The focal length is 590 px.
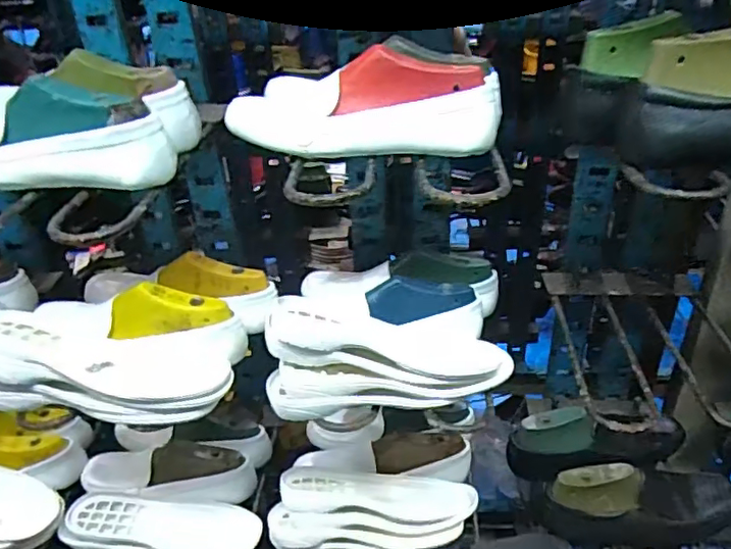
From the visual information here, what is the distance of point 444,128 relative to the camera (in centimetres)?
51.9

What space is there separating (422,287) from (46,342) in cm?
39.6

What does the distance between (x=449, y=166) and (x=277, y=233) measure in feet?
2.410

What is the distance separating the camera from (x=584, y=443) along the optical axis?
2.633 feet

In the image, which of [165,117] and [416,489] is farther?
[416,489]

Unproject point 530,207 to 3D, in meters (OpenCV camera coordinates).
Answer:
(0.390, -0.157, 1.378)

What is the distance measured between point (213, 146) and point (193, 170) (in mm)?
42

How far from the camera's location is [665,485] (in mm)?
769

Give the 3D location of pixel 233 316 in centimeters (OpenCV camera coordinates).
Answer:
(-14.6, 4.7, 66.7)

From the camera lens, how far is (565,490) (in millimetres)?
727

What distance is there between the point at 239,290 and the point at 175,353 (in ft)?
0.408

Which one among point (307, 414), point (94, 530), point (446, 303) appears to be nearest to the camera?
point (307, 414)

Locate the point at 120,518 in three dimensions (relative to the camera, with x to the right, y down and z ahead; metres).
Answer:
(-0.313, 0.313, 0.771)

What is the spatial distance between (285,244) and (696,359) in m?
0.906

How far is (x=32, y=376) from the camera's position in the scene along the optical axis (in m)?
0.587

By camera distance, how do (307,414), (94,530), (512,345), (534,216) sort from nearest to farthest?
(307,414) < (94,530) < (534,216) < (512,345)

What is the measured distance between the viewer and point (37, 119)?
1.740 feet

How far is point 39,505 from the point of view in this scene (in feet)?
2.498

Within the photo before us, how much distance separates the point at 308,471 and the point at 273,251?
29.63 inches

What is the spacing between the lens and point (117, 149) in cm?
51.8

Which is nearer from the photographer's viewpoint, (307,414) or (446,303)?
(307,414)

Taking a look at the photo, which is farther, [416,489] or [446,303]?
[416,489]

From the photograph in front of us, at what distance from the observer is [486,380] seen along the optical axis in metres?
0.611
